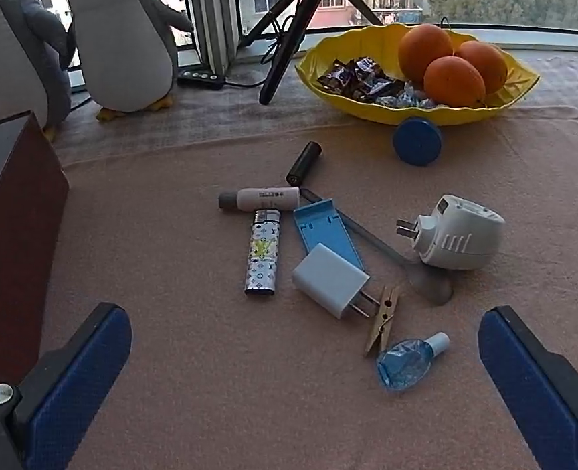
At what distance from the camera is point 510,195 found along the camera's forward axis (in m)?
0.364

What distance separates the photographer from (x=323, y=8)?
539 millimetres

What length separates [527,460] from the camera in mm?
213

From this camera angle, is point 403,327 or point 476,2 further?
point 476,2

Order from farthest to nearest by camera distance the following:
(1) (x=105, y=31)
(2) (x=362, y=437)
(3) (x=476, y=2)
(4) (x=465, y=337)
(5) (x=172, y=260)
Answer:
(3) (x=476, y=2) → (1) (x=105, y=31) → (5) (x=172, y=260) → (4) (x=465, y=337) → (2) (x=362, y=437)

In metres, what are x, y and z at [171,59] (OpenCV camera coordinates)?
(-0.147, -0.212, 0.460)

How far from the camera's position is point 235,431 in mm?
248

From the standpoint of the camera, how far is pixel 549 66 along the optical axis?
54.3 cm

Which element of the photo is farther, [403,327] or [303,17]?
[303,17]

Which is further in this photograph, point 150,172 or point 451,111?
point 150,172

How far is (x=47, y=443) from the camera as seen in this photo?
0.218 ft

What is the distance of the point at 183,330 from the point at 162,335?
17 mm

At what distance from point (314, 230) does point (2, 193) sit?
0.848 ft

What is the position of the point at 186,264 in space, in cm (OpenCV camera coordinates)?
(-8.5, 2.5, 33.6)

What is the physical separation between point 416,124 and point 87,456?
39.3 centimetres

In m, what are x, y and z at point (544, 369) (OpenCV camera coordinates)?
(0.055, 0.031, 0.074)

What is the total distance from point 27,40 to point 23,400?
0.495m

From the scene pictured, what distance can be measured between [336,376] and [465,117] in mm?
290

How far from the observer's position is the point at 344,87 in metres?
0.444

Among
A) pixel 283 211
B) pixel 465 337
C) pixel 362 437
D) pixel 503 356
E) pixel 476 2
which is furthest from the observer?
pixel 476 2

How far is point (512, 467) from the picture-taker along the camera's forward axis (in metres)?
0.212

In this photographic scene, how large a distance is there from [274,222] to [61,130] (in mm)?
343

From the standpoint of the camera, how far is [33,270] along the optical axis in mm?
301
